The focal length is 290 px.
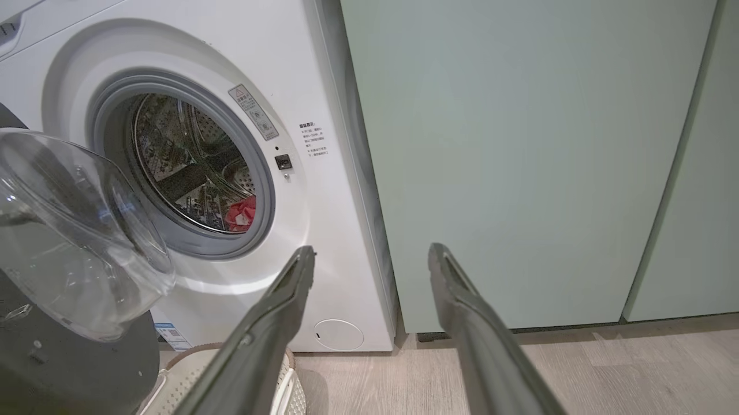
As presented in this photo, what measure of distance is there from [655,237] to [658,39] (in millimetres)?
293

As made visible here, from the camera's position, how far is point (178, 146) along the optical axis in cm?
71.1

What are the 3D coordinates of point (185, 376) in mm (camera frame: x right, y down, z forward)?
(-380, 350, 574)

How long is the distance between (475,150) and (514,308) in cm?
32.6

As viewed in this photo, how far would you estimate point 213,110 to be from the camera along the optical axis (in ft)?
1.32

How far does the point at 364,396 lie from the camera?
0.57 metres

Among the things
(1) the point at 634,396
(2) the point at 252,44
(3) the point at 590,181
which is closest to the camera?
(2) the point at 252,44

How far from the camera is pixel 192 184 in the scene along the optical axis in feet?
2.34

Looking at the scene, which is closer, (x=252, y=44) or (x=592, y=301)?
(x=252, y=44)

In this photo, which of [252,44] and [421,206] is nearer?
[252,44]

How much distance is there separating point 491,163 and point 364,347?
47.2 centimetres

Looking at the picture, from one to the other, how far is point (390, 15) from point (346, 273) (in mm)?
397

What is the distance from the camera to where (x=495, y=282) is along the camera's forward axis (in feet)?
1.62

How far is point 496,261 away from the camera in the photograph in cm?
47.3

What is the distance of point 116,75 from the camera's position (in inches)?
15.40

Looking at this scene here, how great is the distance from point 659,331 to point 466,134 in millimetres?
627

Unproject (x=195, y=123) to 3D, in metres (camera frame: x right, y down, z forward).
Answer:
(-0.445, -0.221, 0.719)

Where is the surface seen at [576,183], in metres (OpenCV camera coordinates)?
(0.294, -0.036, 0.391)

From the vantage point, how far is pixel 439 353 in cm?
62.4

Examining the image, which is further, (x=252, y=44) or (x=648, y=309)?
(x=648, y=309)

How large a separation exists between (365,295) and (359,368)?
215 millimetres

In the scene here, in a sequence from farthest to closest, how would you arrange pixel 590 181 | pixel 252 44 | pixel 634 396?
1. pixel 634 396
2. pixel 590 181
3. pixel 252 44

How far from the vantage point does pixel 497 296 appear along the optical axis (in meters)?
0.51
